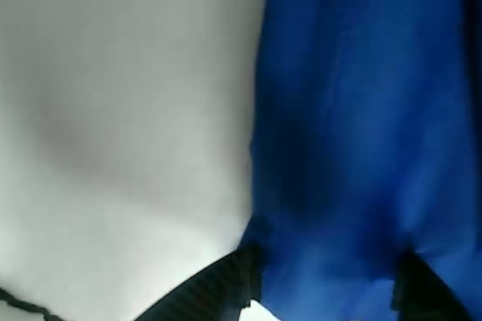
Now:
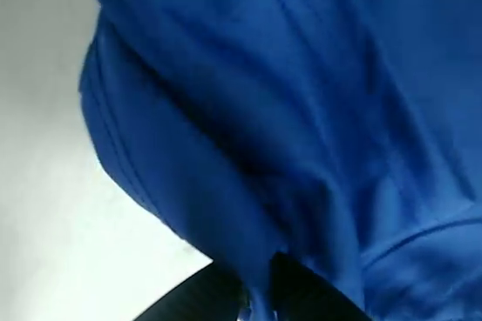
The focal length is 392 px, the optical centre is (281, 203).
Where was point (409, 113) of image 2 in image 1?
out of view
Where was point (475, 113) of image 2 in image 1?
out of view
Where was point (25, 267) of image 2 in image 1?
[152, 254]
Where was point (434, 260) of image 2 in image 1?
out of view
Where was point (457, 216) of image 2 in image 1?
out of view
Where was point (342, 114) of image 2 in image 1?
out of view
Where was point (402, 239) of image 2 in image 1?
out of view
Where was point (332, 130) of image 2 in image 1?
out of view
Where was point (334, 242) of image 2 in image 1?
out of view
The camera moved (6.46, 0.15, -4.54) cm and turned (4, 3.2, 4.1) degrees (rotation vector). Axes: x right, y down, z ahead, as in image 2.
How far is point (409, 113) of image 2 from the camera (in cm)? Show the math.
Same point in image 1: out of view, so can't triangulate
Depth by eye ≈ 12.9 cm
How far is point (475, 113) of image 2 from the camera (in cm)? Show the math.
Same point in image 1: out of view, so can't triangulate
Depth by eye ≈ 13.0 cm
